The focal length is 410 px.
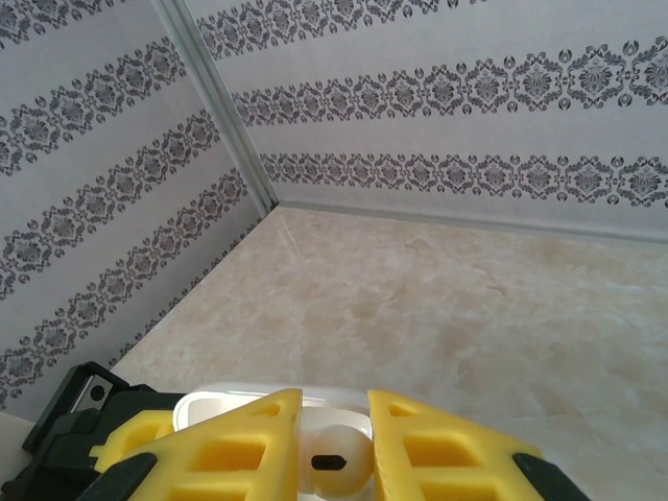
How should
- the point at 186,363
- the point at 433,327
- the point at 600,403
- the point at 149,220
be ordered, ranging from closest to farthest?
the point at 600,403, the point at 433,327, the point at 186,363, the point at 149,220

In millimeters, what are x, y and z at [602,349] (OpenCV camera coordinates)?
(283, 99, 428)

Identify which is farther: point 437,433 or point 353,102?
point 353,102

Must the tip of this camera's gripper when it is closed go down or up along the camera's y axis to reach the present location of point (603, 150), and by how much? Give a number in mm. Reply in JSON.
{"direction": "up", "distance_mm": 162}

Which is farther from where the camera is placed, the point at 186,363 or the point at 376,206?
the point at 376,206

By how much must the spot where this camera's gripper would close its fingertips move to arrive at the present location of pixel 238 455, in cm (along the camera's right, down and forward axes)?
(-1.8, 0.0, -2.1)

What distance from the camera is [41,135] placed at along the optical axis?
23.56 inches

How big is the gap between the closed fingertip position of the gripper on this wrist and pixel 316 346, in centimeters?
47.4

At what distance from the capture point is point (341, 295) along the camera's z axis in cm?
61.8

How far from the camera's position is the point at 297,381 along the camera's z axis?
52.3 cm

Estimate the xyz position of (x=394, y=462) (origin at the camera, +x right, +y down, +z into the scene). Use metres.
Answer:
(0.009, 0.031, 0.062)

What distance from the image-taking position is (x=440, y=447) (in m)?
0.072

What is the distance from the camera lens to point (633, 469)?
0.342 metres

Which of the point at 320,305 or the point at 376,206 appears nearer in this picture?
the point at 320,305

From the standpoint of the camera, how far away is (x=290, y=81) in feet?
2.291

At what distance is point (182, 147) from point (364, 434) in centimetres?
79.5

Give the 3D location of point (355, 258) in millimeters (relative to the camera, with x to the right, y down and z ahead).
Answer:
(35, 6, 676)

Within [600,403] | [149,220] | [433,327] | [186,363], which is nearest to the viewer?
[600,403]

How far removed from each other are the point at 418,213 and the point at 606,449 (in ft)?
1.483

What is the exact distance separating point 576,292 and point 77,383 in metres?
0.513

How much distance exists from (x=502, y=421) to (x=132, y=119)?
2.332ft

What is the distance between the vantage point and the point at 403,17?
1.721 feet

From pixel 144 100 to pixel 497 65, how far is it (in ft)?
1.873

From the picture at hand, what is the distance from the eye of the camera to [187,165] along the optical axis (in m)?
0.792

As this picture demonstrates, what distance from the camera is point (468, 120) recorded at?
0.569 meters

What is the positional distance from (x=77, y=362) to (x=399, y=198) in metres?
0.620

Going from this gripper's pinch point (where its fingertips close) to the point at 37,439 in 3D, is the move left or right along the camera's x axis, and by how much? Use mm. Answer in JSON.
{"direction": "left", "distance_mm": 107}
